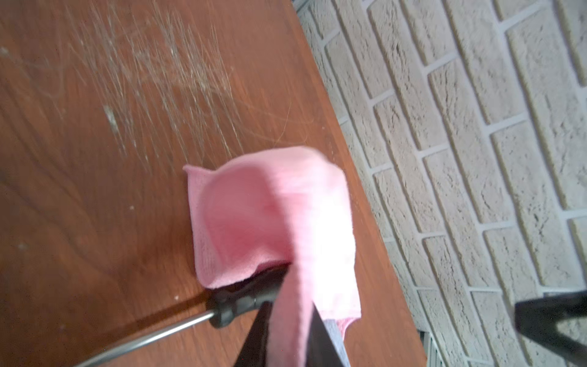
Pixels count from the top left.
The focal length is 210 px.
Tell me the distance between the spot at pixel (92, 341) and the screwdriver at (222, 304). Use a full sentence. The vector from the spot at pixel (92, 341) to the screwdriver at (222, 304) has a length of 6.3 cm.
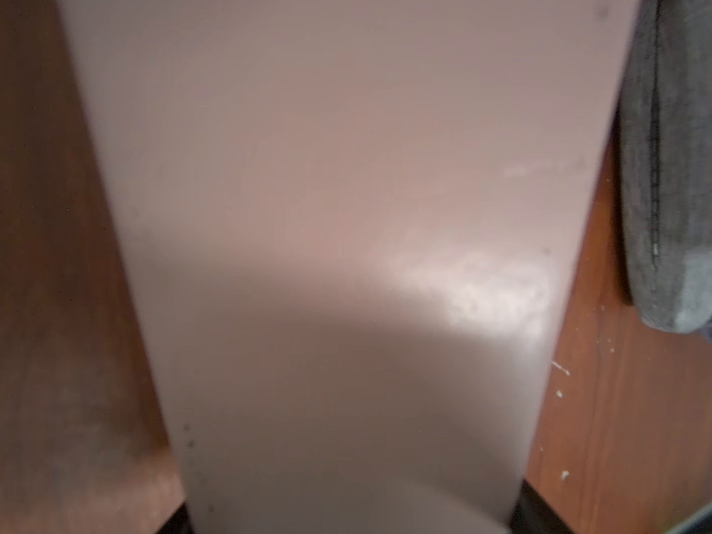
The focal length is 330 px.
Tell me the distance between the spot at pixel (656, 284) and the spot at pixel (660, 320). Use a full sentence. The vector from the spot at pixel (656, 284) to the spot at pixel (660, 320) has a length of 2.1 cm.
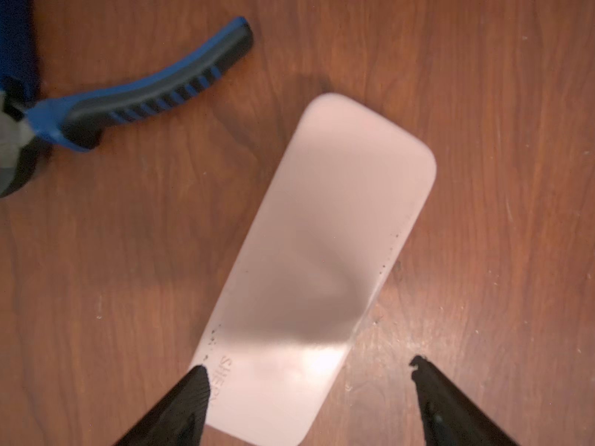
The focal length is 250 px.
Tell me the distance between the spot at pixel (93, 278) and the pale pink hard eyeglass case at (329, 251). Use a full sentence. The vector from the spot at pixel (93, 278) to the pale pink hard eyeglass case at (329, 251) has a length of 14.0 cm.
